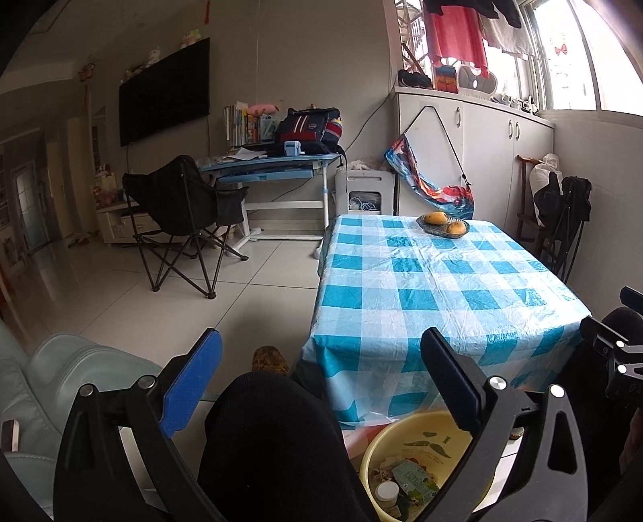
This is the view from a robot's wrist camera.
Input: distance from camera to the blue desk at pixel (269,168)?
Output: 1.326 m
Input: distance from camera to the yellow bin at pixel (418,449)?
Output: 0.378 m
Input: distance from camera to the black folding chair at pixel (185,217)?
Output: 0.947 m
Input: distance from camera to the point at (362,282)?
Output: 0.391 m
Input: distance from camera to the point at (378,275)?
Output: 0.408 m
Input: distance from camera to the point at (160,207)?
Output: 0.964 m
